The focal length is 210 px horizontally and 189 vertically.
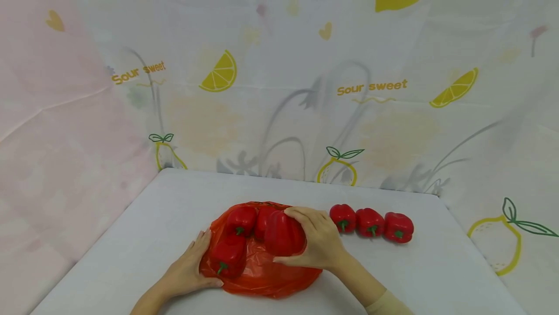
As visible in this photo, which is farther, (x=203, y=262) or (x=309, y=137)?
(x=309, y=137)

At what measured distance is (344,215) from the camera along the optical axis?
54.0cm

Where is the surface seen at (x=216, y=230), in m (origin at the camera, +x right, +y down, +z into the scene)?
(-0.171, 0.202, 0.511)

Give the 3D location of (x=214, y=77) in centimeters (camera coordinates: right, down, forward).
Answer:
(-17.4, -22.1, 51.2)

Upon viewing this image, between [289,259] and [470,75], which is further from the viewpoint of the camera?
[470,75]

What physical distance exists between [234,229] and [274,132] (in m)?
0.312

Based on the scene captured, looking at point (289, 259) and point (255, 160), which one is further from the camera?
point (255, 160)

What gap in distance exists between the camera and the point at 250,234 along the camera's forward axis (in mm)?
520

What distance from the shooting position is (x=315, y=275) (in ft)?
1.473

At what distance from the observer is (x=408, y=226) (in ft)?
1.710

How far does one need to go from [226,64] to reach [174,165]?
44.2cm

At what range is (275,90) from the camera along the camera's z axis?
0.531m

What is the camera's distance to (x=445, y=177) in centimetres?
66.4

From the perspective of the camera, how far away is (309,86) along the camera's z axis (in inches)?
20.40

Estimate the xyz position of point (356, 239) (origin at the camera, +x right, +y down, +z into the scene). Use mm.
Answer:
(189, 242, 546)

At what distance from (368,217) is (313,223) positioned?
24.7 cm

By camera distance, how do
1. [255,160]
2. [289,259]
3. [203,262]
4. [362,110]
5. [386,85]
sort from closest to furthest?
1. [289,259]
2. [203,262]
3. [386,85]
4. [362,110]
5. [255,160]

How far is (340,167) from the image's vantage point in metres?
0.669

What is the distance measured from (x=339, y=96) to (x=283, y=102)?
0.145 metres

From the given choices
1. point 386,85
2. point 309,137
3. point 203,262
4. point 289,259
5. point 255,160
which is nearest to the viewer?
point 289,259

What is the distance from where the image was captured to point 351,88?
20.46 inches

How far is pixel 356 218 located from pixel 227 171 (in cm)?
44.4

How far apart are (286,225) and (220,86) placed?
40.9 centimetres
